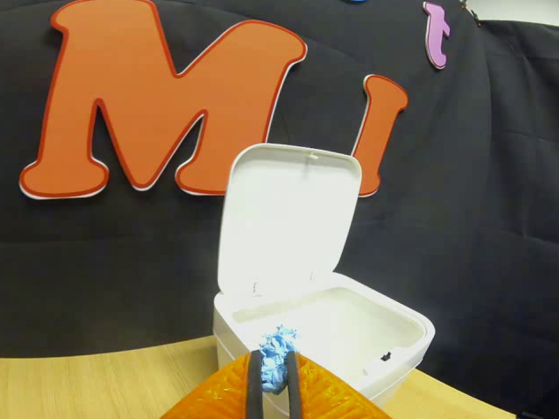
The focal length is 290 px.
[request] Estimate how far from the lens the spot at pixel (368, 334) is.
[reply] Approx. 31.6 centimetres.
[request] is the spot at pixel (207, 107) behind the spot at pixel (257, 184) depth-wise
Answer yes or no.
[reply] Yes.
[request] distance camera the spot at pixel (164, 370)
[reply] Approx. 42.7 centimetres.
